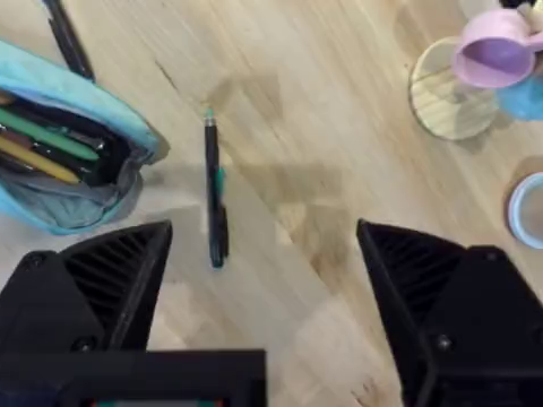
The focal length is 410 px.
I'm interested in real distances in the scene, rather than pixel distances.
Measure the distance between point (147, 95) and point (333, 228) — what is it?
0.688ft

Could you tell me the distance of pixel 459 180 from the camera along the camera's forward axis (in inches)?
16.91

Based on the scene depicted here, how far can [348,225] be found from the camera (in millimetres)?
406

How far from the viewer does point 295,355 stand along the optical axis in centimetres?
40.7

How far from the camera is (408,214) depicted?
42.0 centimetres

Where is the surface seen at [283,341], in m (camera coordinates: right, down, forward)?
(0.011, 0.134, 0.403)

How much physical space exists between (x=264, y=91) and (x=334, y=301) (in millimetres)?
213

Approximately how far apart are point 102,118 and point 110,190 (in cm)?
7.0

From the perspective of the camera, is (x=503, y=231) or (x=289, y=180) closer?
(x=289, y=180)

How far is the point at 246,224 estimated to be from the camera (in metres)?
0.383

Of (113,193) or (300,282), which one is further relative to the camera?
(300,282)

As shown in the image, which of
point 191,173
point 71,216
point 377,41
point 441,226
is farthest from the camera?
point 441,226

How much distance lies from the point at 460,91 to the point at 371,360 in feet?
0.930

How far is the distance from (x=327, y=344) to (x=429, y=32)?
0.323 meters

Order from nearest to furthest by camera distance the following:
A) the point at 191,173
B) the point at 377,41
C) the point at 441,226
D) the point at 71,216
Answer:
the point at 71,216, the point at 191,173, the point at 377,41, the point at 441,226

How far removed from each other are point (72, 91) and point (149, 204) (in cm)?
12.8

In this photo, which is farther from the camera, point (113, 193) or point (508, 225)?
point (508, 225)

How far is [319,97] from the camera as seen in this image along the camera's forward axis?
38.7 centimetres

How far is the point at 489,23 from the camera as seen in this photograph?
0.304 m

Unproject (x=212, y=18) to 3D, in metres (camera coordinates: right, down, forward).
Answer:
(-0.052, -0.162, 0.358)

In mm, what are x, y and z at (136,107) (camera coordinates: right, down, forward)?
(-116, -82, 351)

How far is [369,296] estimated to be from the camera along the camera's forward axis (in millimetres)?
419

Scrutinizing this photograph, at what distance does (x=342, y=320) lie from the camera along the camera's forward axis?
41.5 cm
